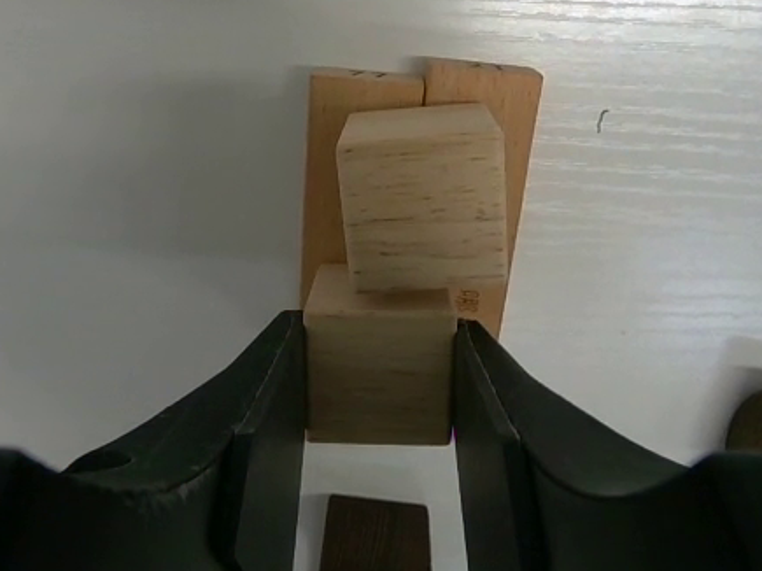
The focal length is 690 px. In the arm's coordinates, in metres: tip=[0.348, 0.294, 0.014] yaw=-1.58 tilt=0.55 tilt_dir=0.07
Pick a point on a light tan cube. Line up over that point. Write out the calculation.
Light tan cube: at (377, 380)
Going straight down, the gripper lands at: (376, 334)
Error right in the image ≈ 0.001 m
Error up in the image ≈ -0.003 m
Image right, in the arm's axes = (cos(yaw), sin(yaw)) = (cos(-1.58), sin(-1.58)) = (-0.009, -1.000)
Image up, in the arm's axes = (-sin(yaw), cos(yaw)) = (1.000, -0.009)
Move = error right · image right + error up · image up = 0.001 · (-0.009, -1.000) + (-0.003) · (1.000, -0.009) = (-0.003, -0.001) m
New position = tip + move = (0.348, 0.294) + (-0.003, -0.001) = (0.345, 0.293) m
Distance to move = √((-0.003)² + (-0.001)²) = 0.003 m
Lined up already (within 0.02 m)? 0.003 < 0.02, so yes
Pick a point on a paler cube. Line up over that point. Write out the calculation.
Paler cube: at (421, 197)
Going straight down, the gripper lands at: (376, 334)
Error right in the image ≈ 0.010 m
Error up in the image ≈ 0.034 m
Image right, in the arm's axes = (cos(yaw), sin(yaw)) = (cos(-1.58), sin(-1.58)) = (-0.009, -1.000)
Image up, in the arm's axes = (-sin(yaw), cos(yaw)) = (1.000, -0.009)
Move = error right · image right + error up · image up = 0.010 · (-0.009, -1.000) + 0.034 · (1.000, -0.009) = (0.034, -0.010) m
New position = tip + move = (0.348, 0.294) + (0.034, -0.010) = (0.382, 0.284) m
Distance to move = √(0.034² + (-0.010)²) = 0.035 m
Lined up already (within 0.02 m)? 0.035 ≥ 0.02, so no
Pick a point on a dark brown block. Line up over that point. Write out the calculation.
Dark brown block: at (373, 564)
Going straight down, the gripper lands at: (376, 334)
Error right in the image ≈ -0.002 m
Error up in the image ≈ -0.072 m
Image right, in the arm's axes = (cos(yaw), sin(yaw)) = (cos(-1.58), sin(-1.58)) = (-0.009, -1.000)
Image up, in the arm's axes = (-sin(yaw), cos(yaw)) = (1.000, -0.009)
Move = error right · image right + error up · image up = -0.002 · (-0.009, -1.000) + (-0.072) · (1.000, -0.009) = (-0.072, 0.003) m
New position = tip + move = (0.348, 0.294) + (-0.072, 0.003) = (0.276, 0.297) m
Distance to move = √((-0.072)² + 0.003²) = 0.072 m
Lined up already (within 0.02 m)? 0.072 ≥ 0.02, so no
